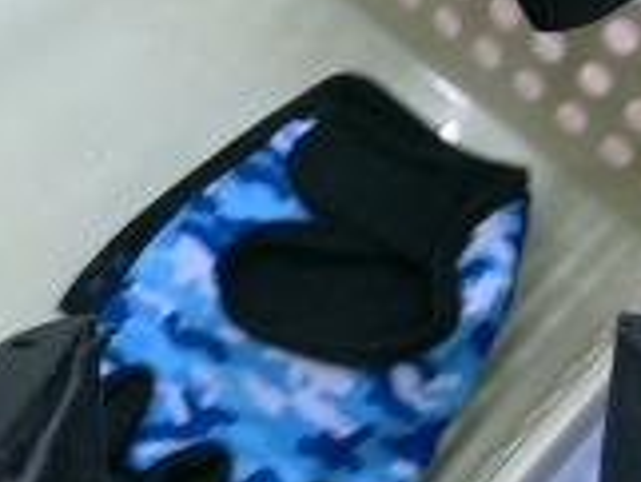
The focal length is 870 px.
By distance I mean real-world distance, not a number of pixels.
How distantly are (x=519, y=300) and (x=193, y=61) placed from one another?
0.393 ft

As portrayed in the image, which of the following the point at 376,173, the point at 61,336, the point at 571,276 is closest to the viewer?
the point at 61,336

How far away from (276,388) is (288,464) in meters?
0.017

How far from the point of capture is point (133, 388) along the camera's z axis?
0.636 ft

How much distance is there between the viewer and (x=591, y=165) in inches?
9.79

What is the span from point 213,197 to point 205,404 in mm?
52

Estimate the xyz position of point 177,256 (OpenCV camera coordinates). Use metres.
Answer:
(-0.034, 0.004, 0.206)

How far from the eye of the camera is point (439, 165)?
0.221 m

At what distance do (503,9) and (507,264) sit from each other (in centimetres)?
7.5

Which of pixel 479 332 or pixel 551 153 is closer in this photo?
pixel 479 332

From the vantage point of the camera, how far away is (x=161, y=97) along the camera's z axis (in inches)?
10.15

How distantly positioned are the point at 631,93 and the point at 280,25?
0.352 ft

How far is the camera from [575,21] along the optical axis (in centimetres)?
16.2

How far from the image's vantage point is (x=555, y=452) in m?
0.137

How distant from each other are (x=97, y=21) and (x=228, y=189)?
0.294 ft

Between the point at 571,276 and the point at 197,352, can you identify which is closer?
the point at 197,352

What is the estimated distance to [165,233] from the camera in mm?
212

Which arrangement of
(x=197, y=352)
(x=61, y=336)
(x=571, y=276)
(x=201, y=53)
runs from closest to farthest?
(x=61, y=336)
(x=197, y=352)
(x=571, y=276)
(x=201, y=53)

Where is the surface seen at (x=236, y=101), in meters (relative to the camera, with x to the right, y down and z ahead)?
(-0.025, -0.041, 0.260)

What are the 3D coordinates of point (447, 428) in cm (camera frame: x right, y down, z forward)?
(3.2, 4.7, 21.6)

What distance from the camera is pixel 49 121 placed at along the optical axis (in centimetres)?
25.1

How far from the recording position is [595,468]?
0.133 meters

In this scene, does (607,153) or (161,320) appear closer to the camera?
(161,320)
